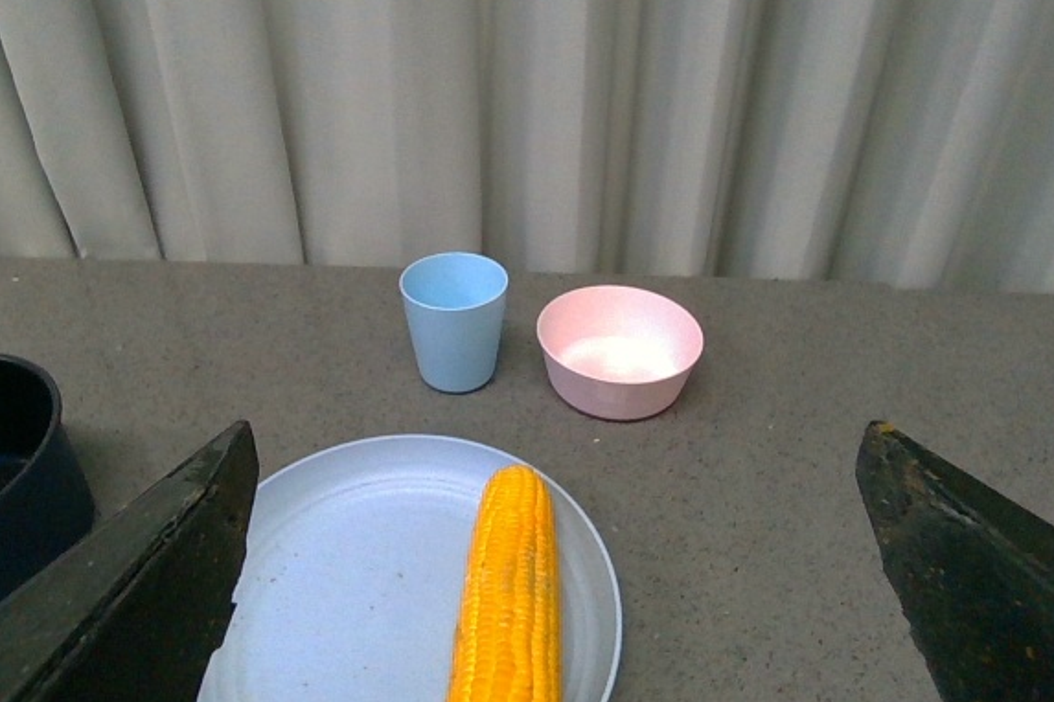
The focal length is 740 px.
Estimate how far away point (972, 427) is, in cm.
51.0
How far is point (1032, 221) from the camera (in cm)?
65.8
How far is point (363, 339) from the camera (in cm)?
61.3
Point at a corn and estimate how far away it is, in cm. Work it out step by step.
Location: (508, 616)
Edges: (464, 586), (558, 586)
Size in pixels = 558 - 464 = 94 px
Real size: about 4.5 cm
Distance from the camera = focal length * real size / size in pixels = 740 * 4.5 / 94 = 35.4 cm
